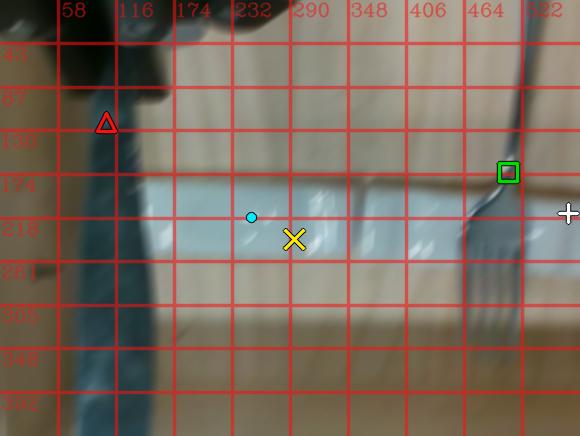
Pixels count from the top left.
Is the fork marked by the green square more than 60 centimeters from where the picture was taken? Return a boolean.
false
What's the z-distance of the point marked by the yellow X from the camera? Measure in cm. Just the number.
35.2
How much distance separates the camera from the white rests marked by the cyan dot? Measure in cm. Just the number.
34.8
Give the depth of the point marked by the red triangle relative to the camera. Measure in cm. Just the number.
17.3
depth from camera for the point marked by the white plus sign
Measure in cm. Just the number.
35.2
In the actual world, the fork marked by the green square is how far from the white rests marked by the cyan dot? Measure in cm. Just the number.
11.0
